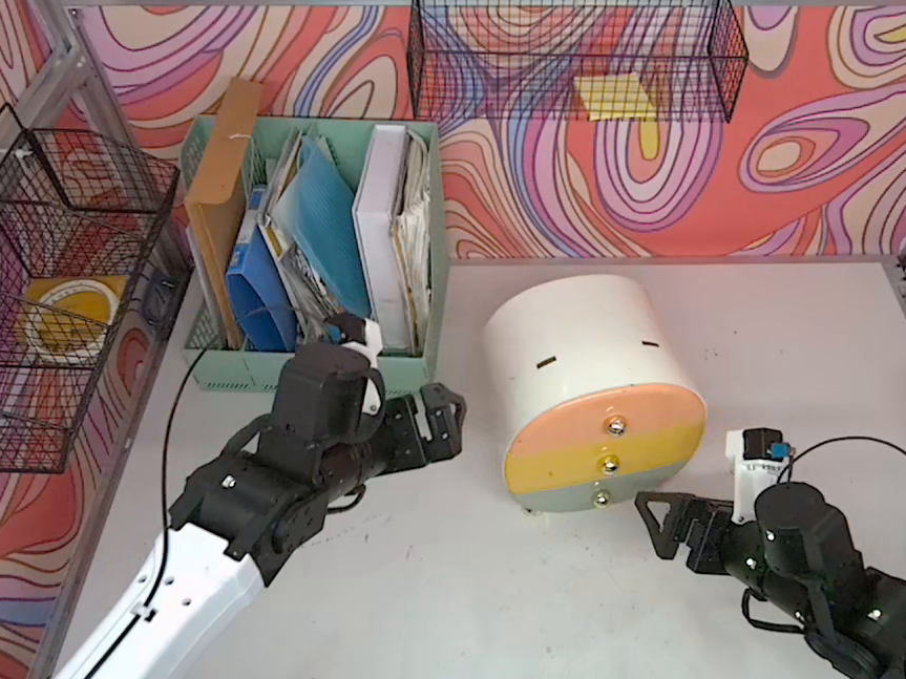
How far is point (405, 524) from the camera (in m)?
0.946
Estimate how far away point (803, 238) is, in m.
1.246
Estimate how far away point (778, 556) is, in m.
0.636
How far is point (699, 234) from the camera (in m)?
1.226
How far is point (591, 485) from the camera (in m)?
0.911
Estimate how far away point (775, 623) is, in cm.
66.9
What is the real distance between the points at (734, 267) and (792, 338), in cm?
17.8
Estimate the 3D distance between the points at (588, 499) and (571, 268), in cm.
45.7
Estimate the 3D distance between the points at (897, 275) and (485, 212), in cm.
67.2
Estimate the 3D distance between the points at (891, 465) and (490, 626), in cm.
45.9
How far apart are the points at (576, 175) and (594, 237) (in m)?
0.124
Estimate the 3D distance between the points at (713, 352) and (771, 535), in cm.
51.5
